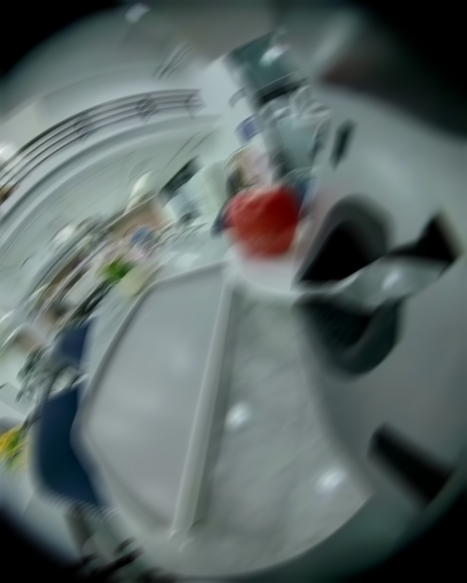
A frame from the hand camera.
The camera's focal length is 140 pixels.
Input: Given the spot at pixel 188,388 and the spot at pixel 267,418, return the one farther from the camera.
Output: the spot at pixel 188,388
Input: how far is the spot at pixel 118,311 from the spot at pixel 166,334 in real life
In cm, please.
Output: 34.7 cm
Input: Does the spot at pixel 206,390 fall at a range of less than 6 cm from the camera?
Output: no
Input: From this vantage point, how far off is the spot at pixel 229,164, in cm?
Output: 245.3 cm
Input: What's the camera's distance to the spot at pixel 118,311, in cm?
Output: 40.8 cm
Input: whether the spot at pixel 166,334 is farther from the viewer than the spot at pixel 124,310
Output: no
